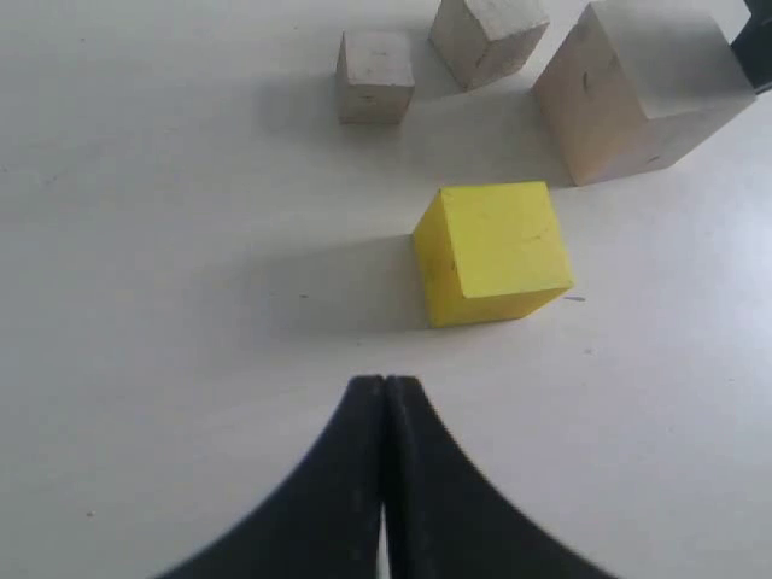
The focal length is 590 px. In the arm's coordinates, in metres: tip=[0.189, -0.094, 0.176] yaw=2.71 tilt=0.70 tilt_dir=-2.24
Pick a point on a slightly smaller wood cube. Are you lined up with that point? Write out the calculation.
Slightly smaller wood cube: at (375, 75)
Where the gripper would land, going straight down: (311, 442)
Offset right in the image ~ 0.026 m
Offset up in the image ~ 0.204 m
Image right, in the arm's axes = (cos(yaw), sin(yaw)) = (cos(2.71), sin(2.71)) = (-0.908, 0.418)
Image up, in the arm's axes = (-sin(yaw), cos(yaw)) = (-0.418, -0.908)
Move = offset right * image right + offset up * image up = 0.026 * (-0.908, 0.418) + 0.204 * (-0.418, -0.908) = (-0.109, -0.174) m
New position = tip + move = (0.189, -0.094) + (-0.109, -0.174) = (0.080, -0.268) m
Distance to move = sqrt((-0.109)**2 + (-0.174)**2) = 0.205 m
Lined up (within 0.02 m)? 0.205 >= 0.02, so no
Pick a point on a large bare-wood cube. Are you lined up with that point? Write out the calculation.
Large bare-wood cube: at (633, 91)
Where the gripper would land, going straight down: (311, 442)
Offset right in the image ~ 0.160 m
Offset up in the image ~ 0.183 m
Image right, in the arm's axes = (cos(yaw), sin(yaw)) = (cos(2.71), sin(2.71)) = (-0.908, 0.418)
Image up, in the arm's axes = (-sin(yaw), cos(yaw)) = (-0.418, -0.908)
Move = offset right * image right + offset up * image up = 0.160 * (-0.908, 0.418) + 0.183 * (-0.418, -0.908) = (-0.222, -0.099) m
New position = tip + move = (0.189, -0.094) + (-0.222, -0.099) = (-0.033, -0.193) m
Distance to move = sqrt((-0.222)**2 + (-0.099)**2) = 0.243 m
Lined up (within 0.02 m)? 0.243 >= 0.02, so no
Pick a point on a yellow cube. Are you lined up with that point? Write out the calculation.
Yellow cube: at (495, 252)
Where the gripper would land, going straight down: (311, 442)
Offset right in the image ~ 0.081 m
Offset up in the image ~ 0.089 m
Image right, in the arm's axes = (cos(yaw), sin(yaw)) = (cos(2.71), sin(2.71)) = (-0.908, 0.418)
Image up, in the arm's axes = (-sin(yaw), cos(yaw)) = (-0.418, -0.908)
Move = offset right * image right + offset up * image up = 0.081 * (-0.908, 0.418) + 0.089 * (-0.418, -0.908) = (-0.111, -0.047) m
New position = tip + move = (0.189, -0.094) + (-0.111, -0.047) = (0.078, -0.141) m
Distance to move = sqrt((-0.111)**2 + (-0.047)**2) = 0.121 m
Lined up (within 0.02 m)? 0.121 >= 0.02, so no
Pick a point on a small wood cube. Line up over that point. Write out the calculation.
Small wood cube: at (485, 34)
Where the gripper would land, going straight down: (311, 442)
Offset right in the image ~ 0.092 m
Offset up in the image ~ 0.236 m
Image right, in the arm's axes = (cos(yaw), sin(yaw)) = (cos(2.71), sin(2.71)) = (-0.908, 0.418)
Image up, in the arm's axes = (-sin(yaw), cos(yaw)) = (-0.418, -0.908)
Move = offset right * image right + offset up * image up = 0.092 * (-0.908, 0.418) + 0.236 * (-0.418, -0.908) = (-0.182, -0.176) m
New position = tip + move = (0.189, -0.094) + (-0.182, -0.176) = (0.007, -0.270) m
Distance to move = sqrt((-0.182)**2 + (-0.176)**2) = 0.253 m
Already lined up (within 0.02 m)? 0.253 >= 0.02, so no
